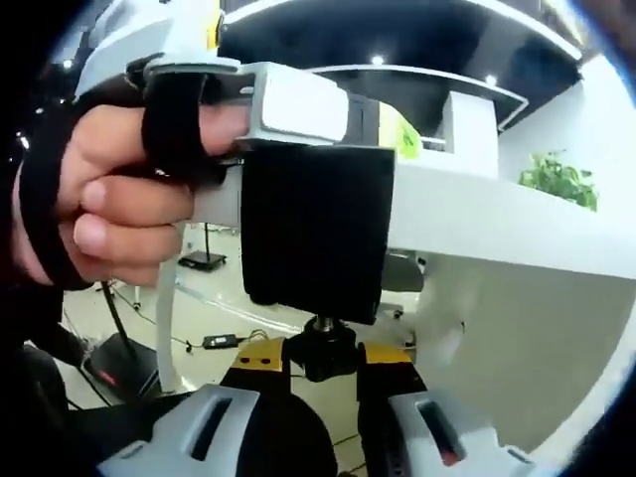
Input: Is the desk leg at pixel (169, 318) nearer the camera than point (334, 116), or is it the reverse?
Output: Point (334, 116)
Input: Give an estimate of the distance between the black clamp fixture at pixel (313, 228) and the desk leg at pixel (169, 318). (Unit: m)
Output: 0.720 meters
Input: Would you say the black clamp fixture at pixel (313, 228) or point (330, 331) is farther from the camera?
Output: Point (330, 331)
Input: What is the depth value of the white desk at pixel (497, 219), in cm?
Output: 4.7 centimeters
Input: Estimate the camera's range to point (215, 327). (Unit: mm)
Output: 1024 millimeters
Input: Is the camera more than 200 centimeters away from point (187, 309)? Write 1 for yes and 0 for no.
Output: 0
